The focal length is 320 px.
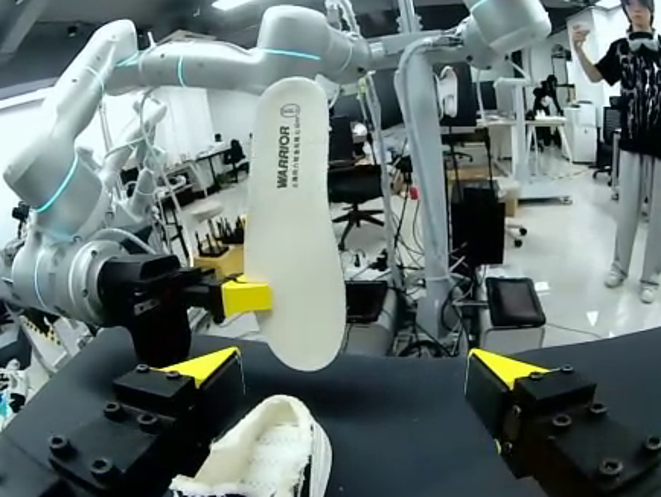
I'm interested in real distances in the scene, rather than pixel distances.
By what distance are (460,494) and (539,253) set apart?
2.17m

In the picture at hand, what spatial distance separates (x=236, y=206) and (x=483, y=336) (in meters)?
3.94

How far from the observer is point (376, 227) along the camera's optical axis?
274.7cm

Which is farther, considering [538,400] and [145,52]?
[145,52]

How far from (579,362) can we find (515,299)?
811 millimetres

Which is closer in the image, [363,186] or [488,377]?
[488,377]

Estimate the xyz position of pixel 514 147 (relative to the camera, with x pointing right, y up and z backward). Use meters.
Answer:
(2.009, 1.120, -3.014)

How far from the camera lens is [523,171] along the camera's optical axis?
9.919ft

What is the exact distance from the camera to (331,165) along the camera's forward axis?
1536 mm

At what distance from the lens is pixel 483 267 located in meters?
1.24

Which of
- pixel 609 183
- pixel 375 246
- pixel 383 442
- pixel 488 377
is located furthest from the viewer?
pixel 609 183

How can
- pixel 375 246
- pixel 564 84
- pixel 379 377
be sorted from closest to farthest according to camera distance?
pixel 379 377
pixel 375 246
pixel 564 84

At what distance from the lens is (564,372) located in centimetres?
6.2

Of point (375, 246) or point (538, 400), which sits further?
point (375, 246)

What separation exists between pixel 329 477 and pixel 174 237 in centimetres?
230.5

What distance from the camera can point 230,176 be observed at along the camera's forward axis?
6.38 meters

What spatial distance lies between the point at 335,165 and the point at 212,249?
1.23 m

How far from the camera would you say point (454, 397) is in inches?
11.15

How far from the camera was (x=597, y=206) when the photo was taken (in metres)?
2.32

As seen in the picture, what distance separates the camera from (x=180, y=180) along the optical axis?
2.33 m

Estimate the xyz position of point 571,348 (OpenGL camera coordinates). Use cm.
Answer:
(27.7, -12.0, -28.4)

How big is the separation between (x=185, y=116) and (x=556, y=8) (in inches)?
260.55

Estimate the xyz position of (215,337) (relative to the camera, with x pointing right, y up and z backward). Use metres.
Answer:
(-0.174, -0.134, -0.452)
